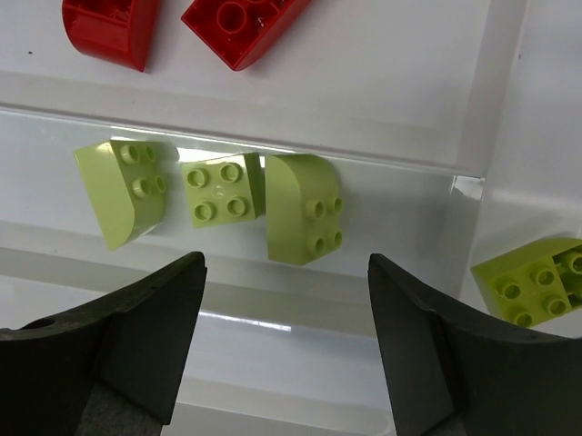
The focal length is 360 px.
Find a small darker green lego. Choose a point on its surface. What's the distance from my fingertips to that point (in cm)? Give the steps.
Where the fingertips would meet: pixel (284, 261), depth: about 14.9 cm
Small darker green lego: pixel (530, 285), depth: about 16.6 cm
Forward = object depth - fingertip depth = 16.6 - 14.9 = 1.7 cm
Right of the fingertips: about 11.4 cm
Down from the fingertips: about 1.4 cm
Distance = sqrt(forward^2 + right^2 + down^2) = sqrt(1.7^2 + 11.4^2 + 1.4^2) = 11.6 cm
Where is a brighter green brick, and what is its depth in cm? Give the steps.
Location: (304, 199)
Opposite edges: (304, 154), (304, 263)
Size in pixels = 263 - 154 = 109 px
Physical size: about 5.1 cm
Distance from the camera = focal length * physical size / size in pixels = 360 * 5.1 / 109 = 16.8 cm
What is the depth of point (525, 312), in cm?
16.5
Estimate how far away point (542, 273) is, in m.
0.164
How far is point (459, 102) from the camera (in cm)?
17.0
